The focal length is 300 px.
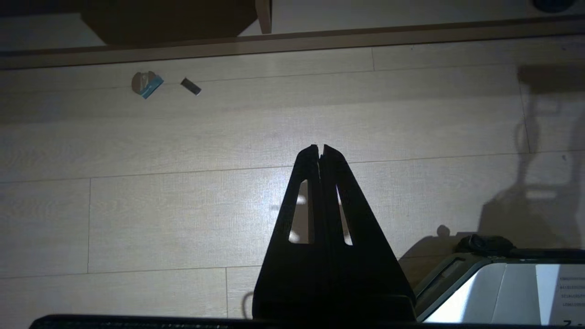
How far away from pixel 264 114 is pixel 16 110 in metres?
0.549

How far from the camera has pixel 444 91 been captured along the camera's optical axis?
24.84 inches

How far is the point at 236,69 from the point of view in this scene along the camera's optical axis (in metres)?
0.647

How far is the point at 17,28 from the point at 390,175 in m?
0.803

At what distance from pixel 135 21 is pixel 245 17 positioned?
0.723 ft

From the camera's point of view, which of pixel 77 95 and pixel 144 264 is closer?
pixel 144 264

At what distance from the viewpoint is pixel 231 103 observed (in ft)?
2.097

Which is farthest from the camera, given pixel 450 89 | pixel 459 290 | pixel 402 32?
pixel 450 89

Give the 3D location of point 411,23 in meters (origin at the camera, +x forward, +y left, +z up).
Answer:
(0.570, -0.227, 0.279)

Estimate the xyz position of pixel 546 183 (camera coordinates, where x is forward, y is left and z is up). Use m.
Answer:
(0.605, -0.517, -0.030)

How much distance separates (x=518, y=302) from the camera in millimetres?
348

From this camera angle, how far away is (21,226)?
62.4cm

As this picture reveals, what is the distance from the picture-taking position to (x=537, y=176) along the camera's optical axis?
0.607 meters

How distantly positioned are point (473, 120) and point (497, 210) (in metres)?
0.191

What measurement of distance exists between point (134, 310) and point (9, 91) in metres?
0.554

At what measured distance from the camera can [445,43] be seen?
0.643 meters

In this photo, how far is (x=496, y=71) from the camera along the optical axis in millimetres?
633

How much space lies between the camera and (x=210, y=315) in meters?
0.593

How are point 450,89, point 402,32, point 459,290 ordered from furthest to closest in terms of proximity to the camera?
point 450,89 → point 402,32 → point 459,290

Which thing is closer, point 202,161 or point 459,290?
point 459,290

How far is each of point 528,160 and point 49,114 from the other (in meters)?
1.027

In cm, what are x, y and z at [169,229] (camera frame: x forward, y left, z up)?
(61.0, 25.6, -12.5)
